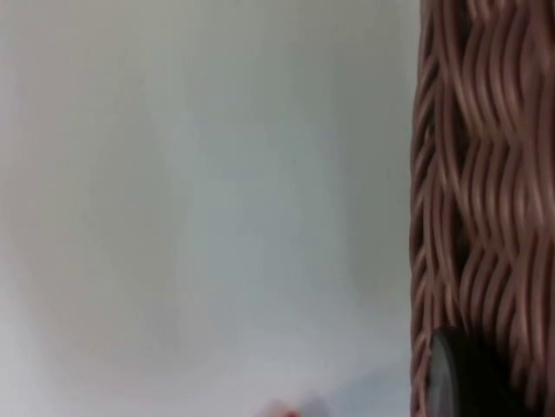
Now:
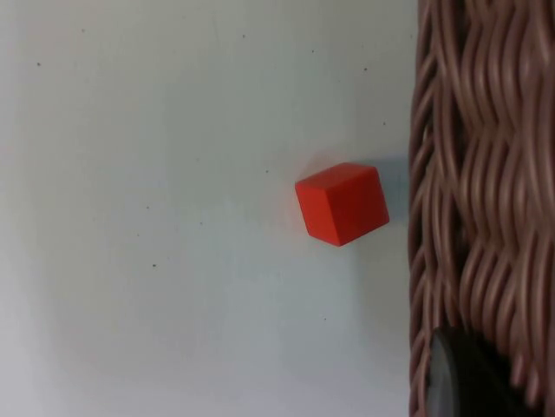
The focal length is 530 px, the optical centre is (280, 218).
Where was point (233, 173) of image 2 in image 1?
out of view
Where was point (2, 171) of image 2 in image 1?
out of view
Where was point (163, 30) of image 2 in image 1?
[101, 374]
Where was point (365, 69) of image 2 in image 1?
[297, 328]
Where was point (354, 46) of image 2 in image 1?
[282, 313]
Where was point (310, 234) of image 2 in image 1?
out of view
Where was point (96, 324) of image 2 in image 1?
out of view
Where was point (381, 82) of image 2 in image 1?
[315, 333]
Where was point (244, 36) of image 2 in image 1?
[176, 347]
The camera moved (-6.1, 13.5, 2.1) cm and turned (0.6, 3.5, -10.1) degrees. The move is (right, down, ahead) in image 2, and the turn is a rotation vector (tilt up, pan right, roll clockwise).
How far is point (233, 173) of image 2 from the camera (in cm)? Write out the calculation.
Same point in image 1: out of view, so can't triangulate
Estimated depth ≈ 24.3 cm
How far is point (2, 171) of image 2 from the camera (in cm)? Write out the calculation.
Same point in image 1: out of view, so can't triangulate
Estimated depth ≈ 20.2 cm
